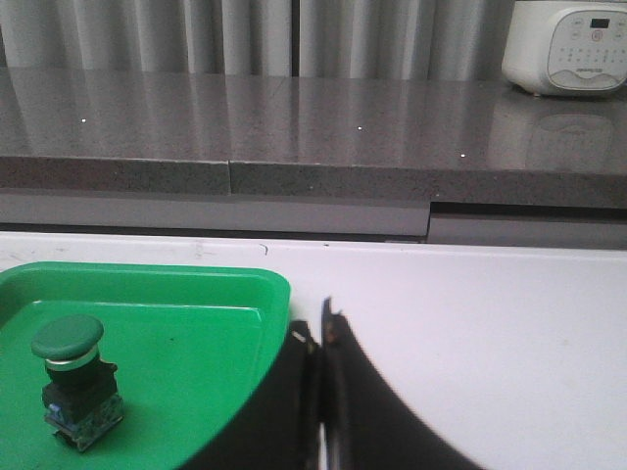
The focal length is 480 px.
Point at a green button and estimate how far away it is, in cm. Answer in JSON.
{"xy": [73, 383], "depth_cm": 28.4}
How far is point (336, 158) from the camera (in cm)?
53.8
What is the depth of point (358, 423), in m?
0.071
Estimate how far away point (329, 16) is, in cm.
105.2
